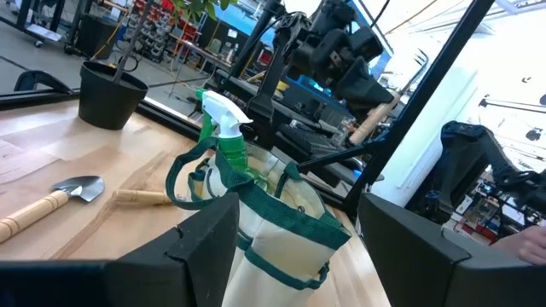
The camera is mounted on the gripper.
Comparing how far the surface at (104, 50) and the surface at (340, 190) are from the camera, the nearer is the surface at (340, 190).
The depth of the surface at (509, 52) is 341.6 cm.
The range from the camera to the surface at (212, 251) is 7.3 cm.
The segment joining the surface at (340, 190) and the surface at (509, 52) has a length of 403.2 cm.
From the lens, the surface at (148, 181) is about 43.0 cm away.
